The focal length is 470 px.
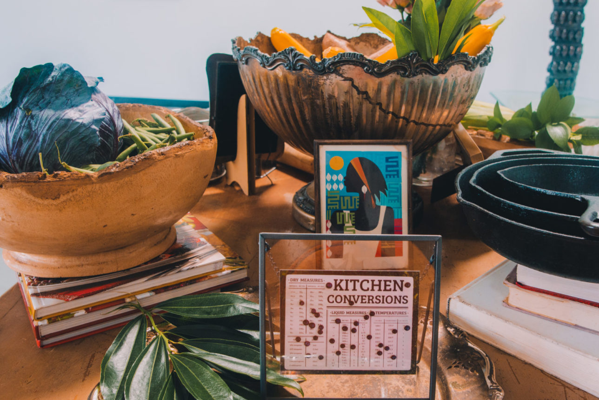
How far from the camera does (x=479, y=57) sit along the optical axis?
0.61 metres

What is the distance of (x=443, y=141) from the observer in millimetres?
886

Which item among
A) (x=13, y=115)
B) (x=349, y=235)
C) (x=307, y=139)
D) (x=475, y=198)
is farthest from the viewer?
(x=307, y=139)

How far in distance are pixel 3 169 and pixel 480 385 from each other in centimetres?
54

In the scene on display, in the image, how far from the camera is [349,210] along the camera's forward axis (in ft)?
1.83

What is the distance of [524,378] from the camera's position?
434 mm

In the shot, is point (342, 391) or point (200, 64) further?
point (200, 64)

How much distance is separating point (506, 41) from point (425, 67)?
11.2 ft

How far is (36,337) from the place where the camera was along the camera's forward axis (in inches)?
20.9

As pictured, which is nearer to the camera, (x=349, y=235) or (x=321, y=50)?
(x=349, y=235)

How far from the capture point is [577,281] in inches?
16.2

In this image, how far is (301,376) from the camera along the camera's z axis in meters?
0.41

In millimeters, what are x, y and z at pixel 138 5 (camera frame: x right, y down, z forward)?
(-1265, -1563, 3969)

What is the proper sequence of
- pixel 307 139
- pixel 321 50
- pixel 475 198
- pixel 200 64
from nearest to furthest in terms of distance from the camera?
pixel 475 198 < pixel 307 139 < pixel 321 50 < pixel 200 64

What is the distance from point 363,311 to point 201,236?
0.31m

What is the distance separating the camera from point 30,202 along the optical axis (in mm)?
450

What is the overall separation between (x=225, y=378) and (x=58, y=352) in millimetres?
216

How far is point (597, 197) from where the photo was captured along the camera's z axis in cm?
35

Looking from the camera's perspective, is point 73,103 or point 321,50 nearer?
point 73,103

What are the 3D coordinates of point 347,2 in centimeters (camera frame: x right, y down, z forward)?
(40, -158, 374)

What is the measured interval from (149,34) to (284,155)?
3485 mm

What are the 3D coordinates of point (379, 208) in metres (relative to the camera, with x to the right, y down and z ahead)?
(0.10, 0.01, 0.55)

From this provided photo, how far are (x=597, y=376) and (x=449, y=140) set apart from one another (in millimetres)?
561
